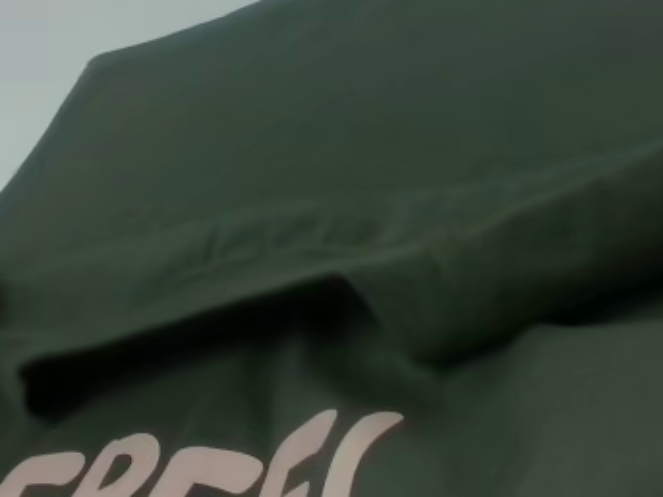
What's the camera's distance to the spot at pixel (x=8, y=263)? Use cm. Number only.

54.4

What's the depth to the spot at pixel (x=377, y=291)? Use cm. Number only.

33.0

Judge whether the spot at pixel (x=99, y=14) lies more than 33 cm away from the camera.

yes

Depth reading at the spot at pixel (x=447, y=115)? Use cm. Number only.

42.7

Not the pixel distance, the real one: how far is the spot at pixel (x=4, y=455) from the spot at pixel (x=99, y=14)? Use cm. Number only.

46.6

